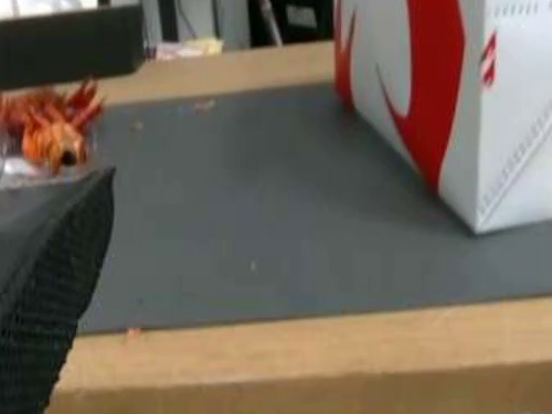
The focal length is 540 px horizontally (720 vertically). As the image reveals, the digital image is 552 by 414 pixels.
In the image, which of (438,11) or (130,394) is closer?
(130,394)

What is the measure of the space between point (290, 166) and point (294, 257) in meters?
0.12

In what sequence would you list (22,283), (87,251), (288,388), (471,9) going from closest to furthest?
(22,283) < (87,251) < (288,388) < (471,9)

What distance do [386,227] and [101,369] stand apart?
166 mm

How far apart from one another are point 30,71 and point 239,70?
0.31 metres

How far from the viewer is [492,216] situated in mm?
294

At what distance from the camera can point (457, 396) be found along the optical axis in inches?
8.42

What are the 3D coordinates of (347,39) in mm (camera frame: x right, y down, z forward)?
(64, -114, 477)

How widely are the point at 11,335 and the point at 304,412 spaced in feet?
0.52

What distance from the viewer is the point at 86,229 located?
107 millimetres

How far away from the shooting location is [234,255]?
312 mm

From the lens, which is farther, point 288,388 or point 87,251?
point 288,388

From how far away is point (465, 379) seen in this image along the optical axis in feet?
0.70

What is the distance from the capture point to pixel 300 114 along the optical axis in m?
0.53

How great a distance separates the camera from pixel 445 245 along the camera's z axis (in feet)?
0.95

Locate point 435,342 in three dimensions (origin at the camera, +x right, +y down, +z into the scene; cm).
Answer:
(6.7, 4.3, 22.7)

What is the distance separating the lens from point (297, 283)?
0.918 ft

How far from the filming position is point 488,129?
11.04 inches

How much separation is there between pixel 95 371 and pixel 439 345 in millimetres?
150

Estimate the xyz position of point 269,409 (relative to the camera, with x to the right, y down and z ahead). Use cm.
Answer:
(-0.2, 6.2, 22.4)

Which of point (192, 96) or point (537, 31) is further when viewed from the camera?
point (192, 96)

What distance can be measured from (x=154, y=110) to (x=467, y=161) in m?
0.39

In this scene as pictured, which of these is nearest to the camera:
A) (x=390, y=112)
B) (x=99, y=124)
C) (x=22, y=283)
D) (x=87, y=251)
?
(x=22, y=283)
